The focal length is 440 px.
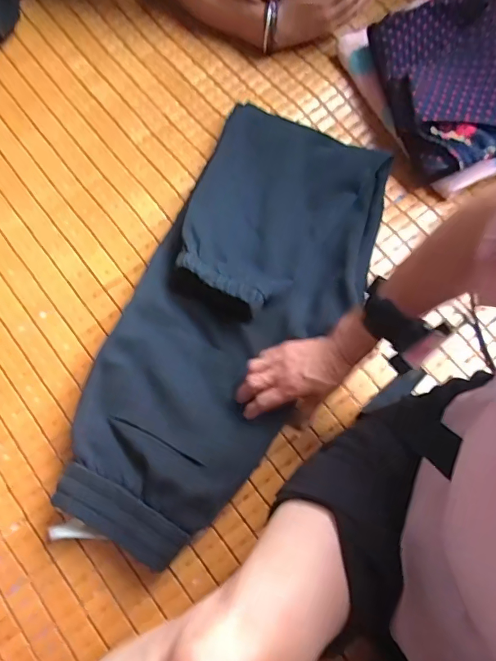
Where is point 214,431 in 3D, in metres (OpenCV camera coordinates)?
(-0.044, 0.129, 0.521)

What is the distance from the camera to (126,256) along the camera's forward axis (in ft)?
2.12

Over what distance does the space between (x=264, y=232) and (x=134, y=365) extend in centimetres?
26.9

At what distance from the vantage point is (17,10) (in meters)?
0.80

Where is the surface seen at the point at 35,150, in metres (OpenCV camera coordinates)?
(-0.337, -0.271, 0.711)

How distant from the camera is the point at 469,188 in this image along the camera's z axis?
71.4 centimetres

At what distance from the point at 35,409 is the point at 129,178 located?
1.241 feet

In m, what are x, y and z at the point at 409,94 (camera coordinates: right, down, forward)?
(0.223, -0.322, 0.698)

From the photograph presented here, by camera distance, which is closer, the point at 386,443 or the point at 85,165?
the point at 386,443

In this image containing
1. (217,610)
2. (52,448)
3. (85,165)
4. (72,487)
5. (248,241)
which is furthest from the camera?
(85,165)

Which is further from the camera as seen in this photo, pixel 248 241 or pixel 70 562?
pixel 248 241

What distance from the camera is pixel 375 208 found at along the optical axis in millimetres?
683

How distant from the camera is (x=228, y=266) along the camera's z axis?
600 mm

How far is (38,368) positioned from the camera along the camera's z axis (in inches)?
22.42

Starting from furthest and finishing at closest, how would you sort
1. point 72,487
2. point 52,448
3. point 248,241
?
1. point 248,241
2. point 52,448
3. point 72,487

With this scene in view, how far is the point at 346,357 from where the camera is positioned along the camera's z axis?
19.61 inches

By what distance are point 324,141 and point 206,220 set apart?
231 mm

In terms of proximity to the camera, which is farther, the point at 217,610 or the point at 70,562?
the point at 70,562

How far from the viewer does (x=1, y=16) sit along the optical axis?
76.6cm

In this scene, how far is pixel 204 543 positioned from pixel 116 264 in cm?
40.5

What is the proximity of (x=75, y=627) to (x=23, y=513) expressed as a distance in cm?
14.7

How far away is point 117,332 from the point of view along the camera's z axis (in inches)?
21.69

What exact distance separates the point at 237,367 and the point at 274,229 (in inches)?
8.46
